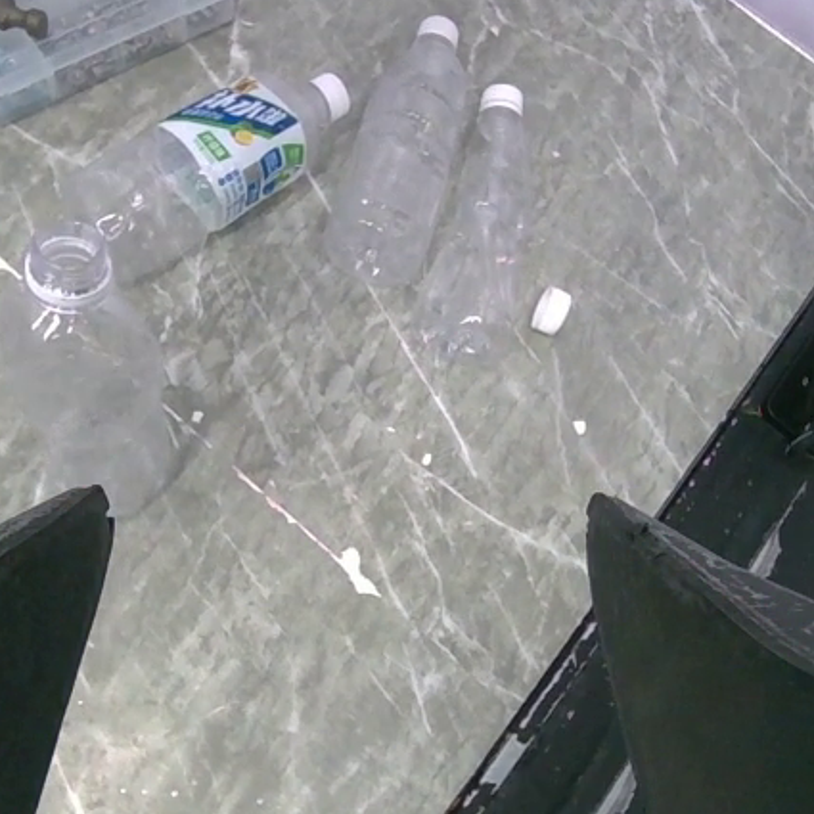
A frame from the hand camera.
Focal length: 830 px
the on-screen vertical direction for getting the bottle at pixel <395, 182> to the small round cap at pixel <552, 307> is down
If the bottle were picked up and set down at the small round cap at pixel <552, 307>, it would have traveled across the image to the right.
